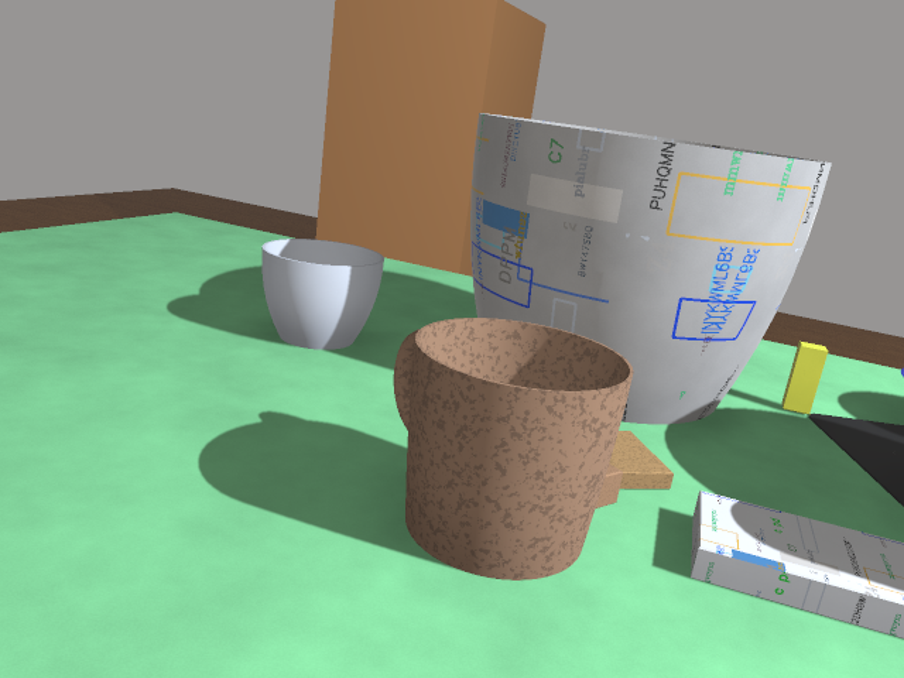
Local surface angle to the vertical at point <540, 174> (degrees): 3 deg
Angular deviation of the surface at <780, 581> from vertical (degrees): 0 deg
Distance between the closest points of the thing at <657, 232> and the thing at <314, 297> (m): 0.07 meters
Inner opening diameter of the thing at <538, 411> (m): 0.10 meters
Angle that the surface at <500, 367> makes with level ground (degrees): 87 deg
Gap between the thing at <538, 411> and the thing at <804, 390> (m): 0.28 meters
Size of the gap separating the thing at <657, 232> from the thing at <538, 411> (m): 0.10 meters
